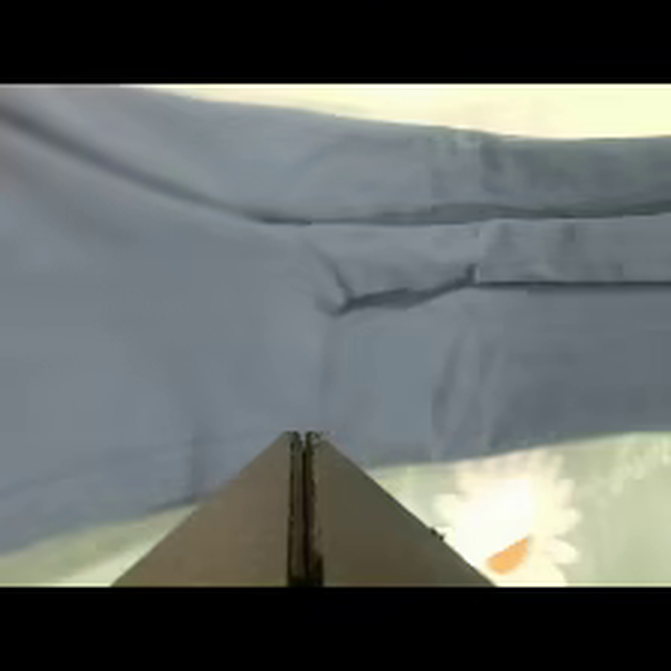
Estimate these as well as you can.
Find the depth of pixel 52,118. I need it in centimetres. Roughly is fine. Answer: 27 centimetres.
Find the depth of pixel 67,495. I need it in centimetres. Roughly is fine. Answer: 28 centimetres.
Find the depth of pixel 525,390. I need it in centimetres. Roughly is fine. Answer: 40 centimetres.
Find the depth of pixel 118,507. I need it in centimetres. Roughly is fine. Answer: 29 centimetres.
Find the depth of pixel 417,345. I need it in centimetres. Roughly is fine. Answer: 36 centimetres.
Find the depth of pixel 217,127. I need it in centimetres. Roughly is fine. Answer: 30 centimetres.
